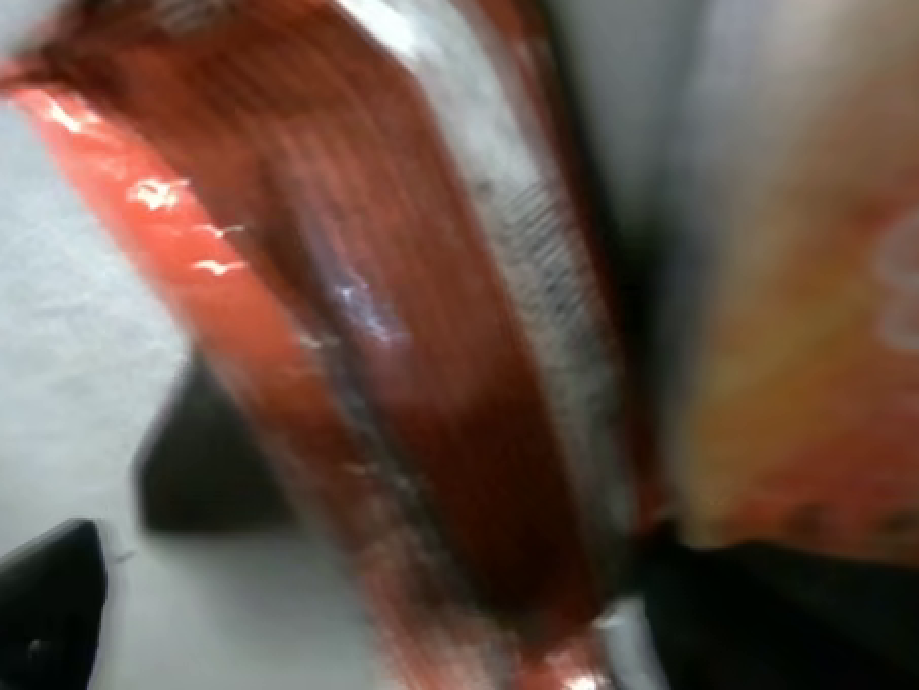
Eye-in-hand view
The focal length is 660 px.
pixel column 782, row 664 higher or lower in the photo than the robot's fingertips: Lower
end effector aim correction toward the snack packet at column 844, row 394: Right 0.050 m, then up 0.036 m
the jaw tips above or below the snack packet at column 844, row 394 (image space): Below
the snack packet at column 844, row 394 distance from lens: 0.067 m
